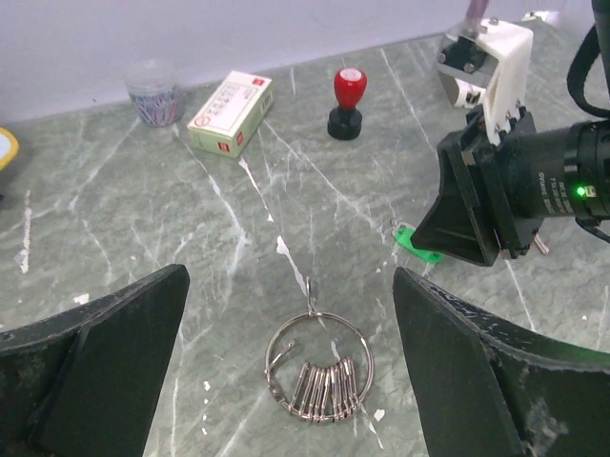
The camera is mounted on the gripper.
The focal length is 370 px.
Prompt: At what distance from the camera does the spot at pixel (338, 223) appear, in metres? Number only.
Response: 0.372

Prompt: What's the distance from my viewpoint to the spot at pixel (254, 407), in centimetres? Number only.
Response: 26.9

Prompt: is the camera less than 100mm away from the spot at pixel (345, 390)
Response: nope

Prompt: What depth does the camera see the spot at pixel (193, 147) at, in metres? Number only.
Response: 0.432

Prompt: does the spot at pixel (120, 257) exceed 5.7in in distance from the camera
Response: yep

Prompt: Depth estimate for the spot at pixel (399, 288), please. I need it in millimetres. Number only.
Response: 139

